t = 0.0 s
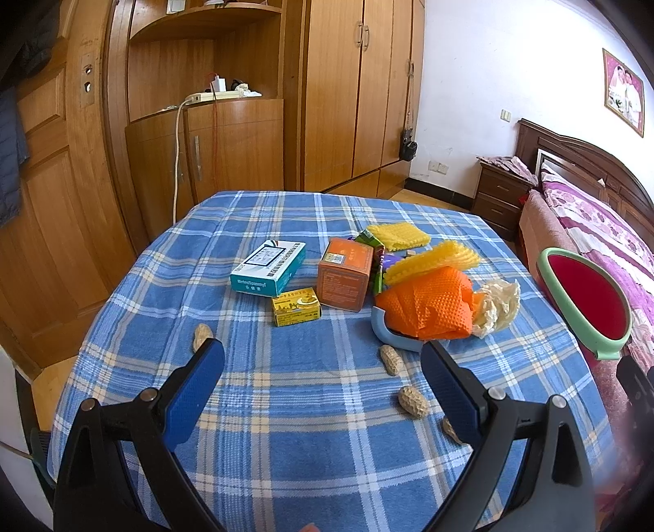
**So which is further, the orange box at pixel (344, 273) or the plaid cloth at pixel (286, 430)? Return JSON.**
{"estimate": "orange box"}

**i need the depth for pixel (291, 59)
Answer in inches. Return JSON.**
{"estimate_in": 25.0}

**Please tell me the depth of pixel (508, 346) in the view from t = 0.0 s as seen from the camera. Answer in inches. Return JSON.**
{"estimate_in": 7.9}

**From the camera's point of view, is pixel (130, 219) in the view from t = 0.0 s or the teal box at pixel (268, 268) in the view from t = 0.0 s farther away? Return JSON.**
{"estimate": "pixel (130, 219) in the view from t = 0.0 s"}

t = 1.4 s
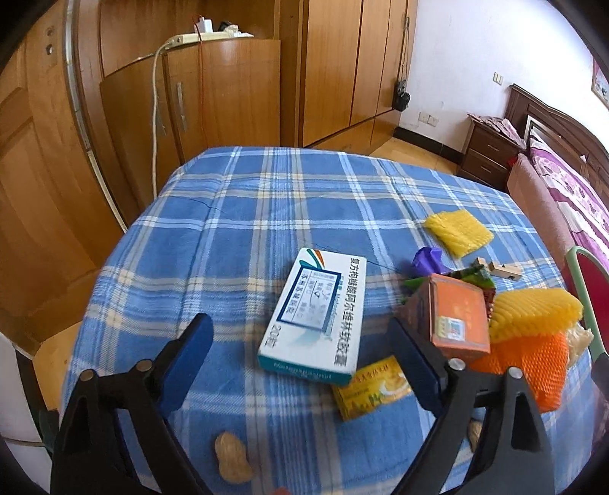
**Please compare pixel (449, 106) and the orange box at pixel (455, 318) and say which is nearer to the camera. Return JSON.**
{"estimate": "orange box at pixel (455, 318)"}

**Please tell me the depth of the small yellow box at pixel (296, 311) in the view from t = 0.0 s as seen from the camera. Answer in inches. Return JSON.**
{"estimate_in": 8.4}

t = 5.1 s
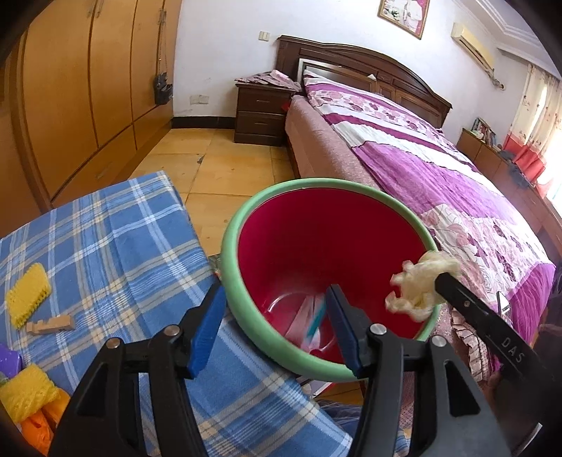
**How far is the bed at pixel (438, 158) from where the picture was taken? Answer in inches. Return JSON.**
{"estimate_in": 37.0}

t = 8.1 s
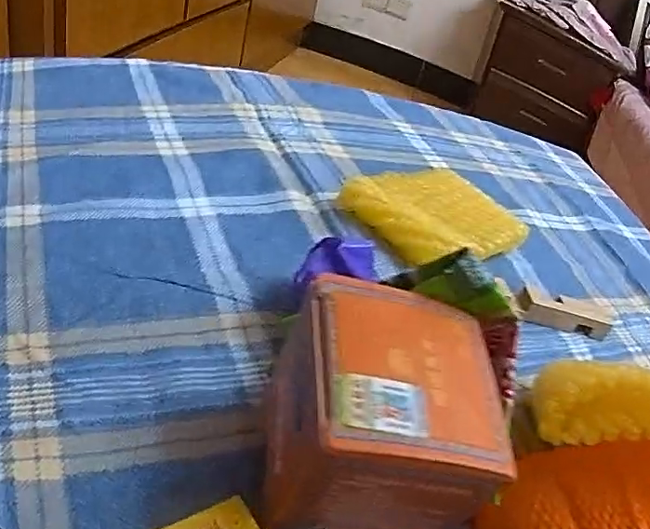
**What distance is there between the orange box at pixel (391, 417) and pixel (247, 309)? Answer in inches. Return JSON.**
{"estimate_in": 3.6}

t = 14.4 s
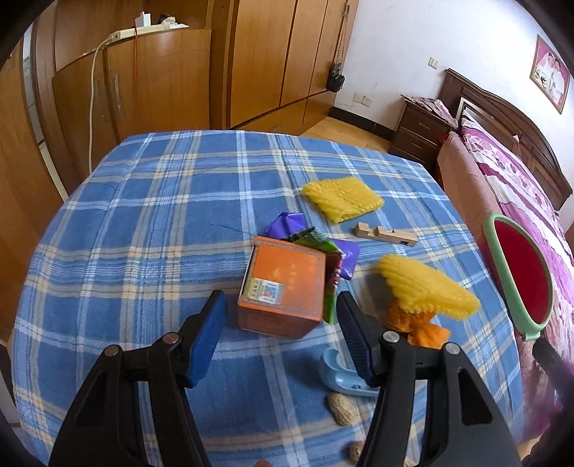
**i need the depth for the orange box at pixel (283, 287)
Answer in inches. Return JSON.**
{"estimate_in": 4.4}

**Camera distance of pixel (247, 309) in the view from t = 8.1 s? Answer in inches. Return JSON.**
{"estimate_in": 7.3}

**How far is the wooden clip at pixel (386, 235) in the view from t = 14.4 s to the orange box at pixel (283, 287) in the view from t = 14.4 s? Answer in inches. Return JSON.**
{"estimate_in": 5.7}

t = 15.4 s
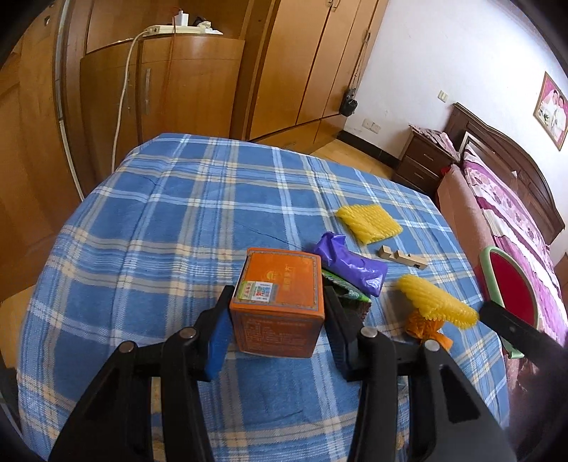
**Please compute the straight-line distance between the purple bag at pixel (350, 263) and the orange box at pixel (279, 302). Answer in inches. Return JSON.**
{"estimate_in": 4.3}

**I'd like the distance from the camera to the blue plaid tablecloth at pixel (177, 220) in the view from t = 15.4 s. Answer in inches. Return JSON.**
{"estimate_in": 7.8}

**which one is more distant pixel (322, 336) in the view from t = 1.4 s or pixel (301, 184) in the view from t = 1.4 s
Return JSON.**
{"estimate": "pixel (301, 184) in the view from t = 1.4 s"}

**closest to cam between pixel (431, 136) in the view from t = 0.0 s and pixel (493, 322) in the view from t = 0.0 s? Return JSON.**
{"estimate": "pixel (493, 322) in the view from t = 0.0 s"}

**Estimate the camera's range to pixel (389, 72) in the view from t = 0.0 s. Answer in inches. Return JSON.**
{"estimate_in": 43.4}

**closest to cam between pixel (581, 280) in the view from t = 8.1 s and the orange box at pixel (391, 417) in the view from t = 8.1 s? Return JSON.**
{"estimate": "orange box at pixel (391, 417) in the view from t = 8.1 s"}

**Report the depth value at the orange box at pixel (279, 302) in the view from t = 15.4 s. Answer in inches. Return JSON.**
{"estimate_in": 3.8}

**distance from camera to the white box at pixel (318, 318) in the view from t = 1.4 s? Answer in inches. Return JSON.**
{"estimate_in": 4.8}

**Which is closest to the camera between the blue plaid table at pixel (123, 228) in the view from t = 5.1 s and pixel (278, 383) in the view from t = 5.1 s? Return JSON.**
{"estimate": "pixel (278, 383) in the view from t = 5.1 s"}

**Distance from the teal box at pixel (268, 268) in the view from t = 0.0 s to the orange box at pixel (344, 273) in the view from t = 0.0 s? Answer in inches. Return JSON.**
{"estimate_in": 2.9}

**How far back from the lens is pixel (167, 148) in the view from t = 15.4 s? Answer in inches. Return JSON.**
{"estimate_in": 11.0}

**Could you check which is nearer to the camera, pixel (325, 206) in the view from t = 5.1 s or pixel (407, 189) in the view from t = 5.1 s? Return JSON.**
{"estimate": "pixel (325, 206) in the view from t = 5.1 s"}

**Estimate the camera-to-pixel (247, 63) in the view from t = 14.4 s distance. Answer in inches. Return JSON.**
{"estimate_in": 23.8}

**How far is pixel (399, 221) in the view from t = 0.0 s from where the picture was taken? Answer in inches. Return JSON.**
{"estimate_in": 15.9}

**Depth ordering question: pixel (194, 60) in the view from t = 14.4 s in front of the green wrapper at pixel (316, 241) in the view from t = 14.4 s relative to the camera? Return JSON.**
{"estimate": false}

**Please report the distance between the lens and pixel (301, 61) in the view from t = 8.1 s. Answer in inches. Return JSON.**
{"estimate_in": 82.2}

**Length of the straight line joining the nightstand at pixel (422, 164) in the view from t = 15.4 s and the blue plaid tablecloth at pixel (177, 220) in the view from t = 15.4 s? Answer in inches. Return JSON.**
{"estimate_in": 75.1}

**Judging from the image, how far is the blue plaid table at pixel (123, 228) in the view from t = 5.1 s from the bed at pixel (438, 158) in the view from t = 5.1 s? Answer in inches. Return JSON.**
{"estimate_in": 55.0}

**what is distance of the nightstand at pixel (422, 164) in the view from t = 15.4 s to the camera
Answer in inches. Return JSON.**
{"estimate_in": 58.4}

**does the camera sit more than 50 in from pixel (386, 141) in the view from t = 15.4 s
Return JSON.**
{"estimate": true}

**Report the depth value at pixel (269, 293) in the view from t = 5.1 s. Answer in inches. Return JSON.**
{"estimate_in": 11.9}

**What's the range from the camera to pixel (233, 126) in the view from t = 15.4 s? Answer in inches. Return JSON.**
{"estimate_in": 29.6}

